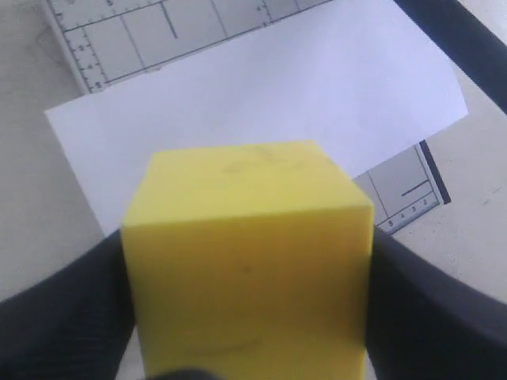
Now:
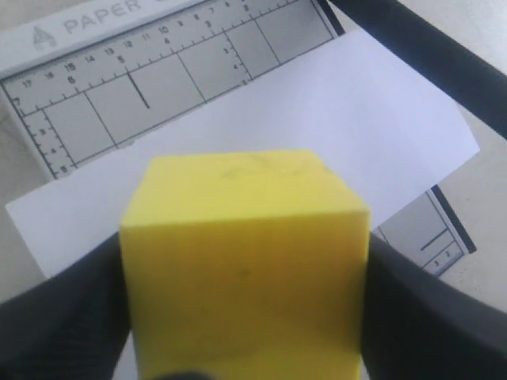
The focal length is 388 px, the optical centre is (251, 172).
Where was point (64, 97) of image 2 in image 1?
[102, 18]
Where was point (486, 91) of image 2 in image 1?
[480, 56]
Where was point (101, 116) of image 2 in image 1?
[133, 40]
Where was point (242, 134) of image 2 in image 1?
[258, 72]
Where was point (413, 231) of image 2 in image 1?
[397, 178]
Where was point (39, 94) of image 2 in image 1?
[79, 12]
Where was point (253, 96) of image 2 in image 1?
[271, 39]
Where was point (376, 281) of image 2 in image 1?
on the gripper
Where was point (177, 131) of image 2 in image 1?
[201, 63]
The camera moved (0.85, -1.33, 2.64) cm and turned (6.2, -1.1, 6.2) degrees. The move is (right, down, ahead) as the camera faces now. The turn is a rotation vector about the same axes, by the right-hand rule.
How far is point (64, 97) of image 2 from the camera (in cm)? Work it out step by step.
Same point in image 1: (102, 18)
Lens distortion: small
Corrected for the turn = (102, 18) rotated by (-6.2, 1.1, -6.2) degrees = (102, 81)
Shift in x = 102 - 64 = 38 px
Pixels from centre = 102 - 251 = -149 px
Depth = (focal length × move right - pixels from centre × move ahead) / shift = (388 × 0.85 - (-149) × 2.64) / 38 = (329.8 - (-393.36)) / 38 = 723.16 / 38 = 19.0 cm
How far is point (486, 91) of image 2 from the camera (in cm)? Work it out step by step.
Same point in image 1: (480, 56)
Lens distortion: small
Corrected for the turn = (480, 56) rotated by (-6.2, 1.1, -6.2) degrees = (472, 76)
Shift in y = 76 - 91 = -15 px
Pixels from centre = 76 - 172 = -96 px
Depth = (focal length × move down - pixels from centre × move ahead) / shift = (388 × (-1.33) - (-96) × 2.64) / (-15) = (-516.04 - (-253.44)) / (-15) = -262.6 / (-15) = 17.5 cm
